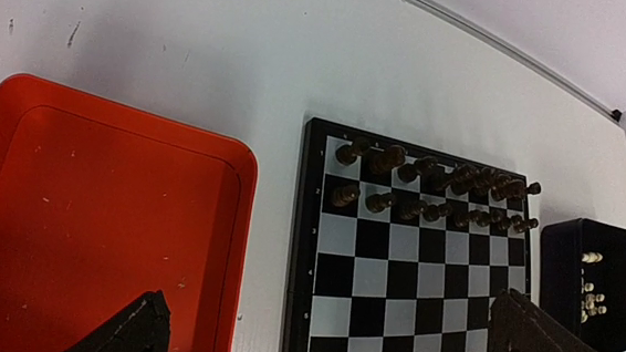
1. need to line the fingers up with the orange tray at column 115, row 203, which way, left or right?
Hmm, left.
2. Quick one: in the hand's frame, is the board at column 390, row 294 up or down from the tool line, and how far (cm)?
The TCP, moving up or down in the gripper's own frame to center on the board at column 390, row 294, needs to go 16.0 cm down.
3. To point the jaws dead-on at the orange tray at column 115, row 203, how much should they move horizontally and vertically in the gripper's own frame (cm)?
You'd move 15.3 cm to the left and 6.2 cm down.
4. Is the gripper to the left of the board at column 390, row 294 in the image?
yep
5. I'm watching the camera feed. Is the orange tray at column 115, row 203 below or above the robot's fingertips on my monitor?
In the photo, the orange tray at column 115, row 203 is above the robot's fingertips.
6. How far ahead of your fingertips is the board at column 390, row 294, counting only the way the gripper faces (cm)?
Approximately 13.7 cm.
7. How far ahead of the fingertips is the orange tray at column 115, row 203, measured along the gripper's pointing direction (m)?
Still 0.126 m.
